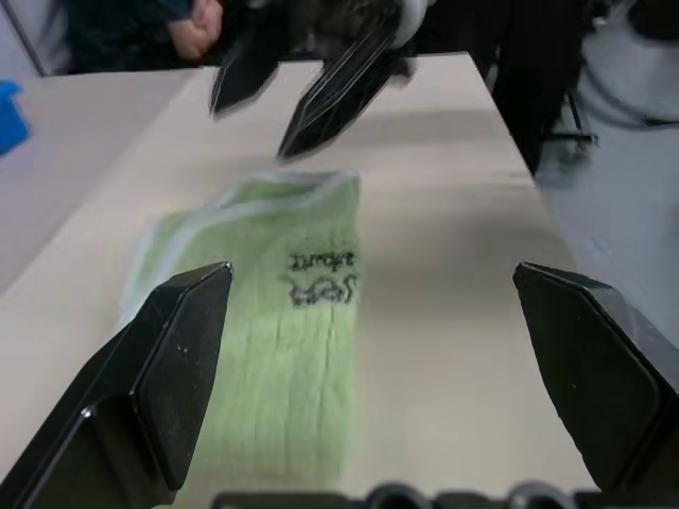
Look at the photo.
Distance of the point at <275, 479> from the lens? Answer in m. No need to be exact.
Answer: 0.17 m
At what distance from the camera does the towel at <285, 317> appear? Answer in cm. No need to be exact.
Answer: 24 cm
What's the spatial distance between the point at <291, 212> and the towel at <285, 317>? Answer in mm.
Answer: 99 mm
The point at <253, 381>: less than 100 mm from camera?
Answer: no
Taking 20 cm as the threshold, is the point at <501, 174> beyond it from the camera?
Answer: yes
